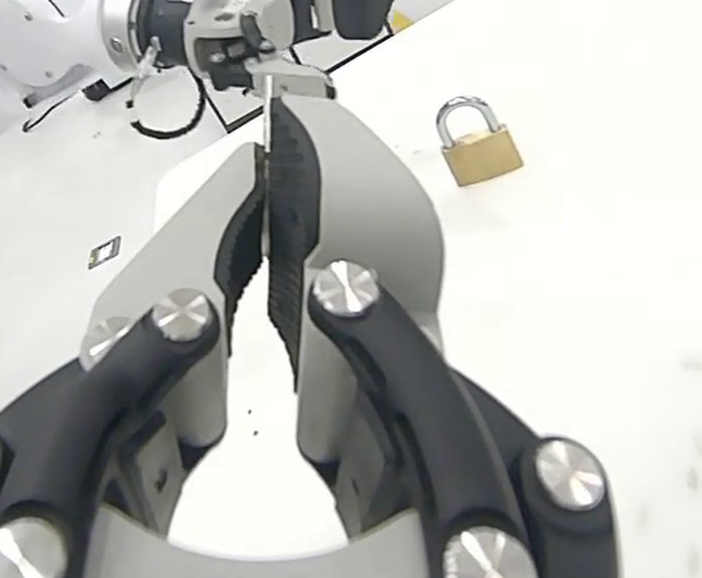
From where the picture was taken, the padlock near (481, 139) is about 42.3cm away.
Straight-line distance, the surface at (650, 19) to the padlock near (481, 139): 17.7cm.
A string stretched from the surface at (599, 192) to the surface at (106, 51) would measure 31.8cm.
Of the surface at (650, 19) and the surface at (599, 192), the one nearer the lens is the surface at (599, 192).
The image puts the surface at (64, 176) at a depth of 295.8cm.
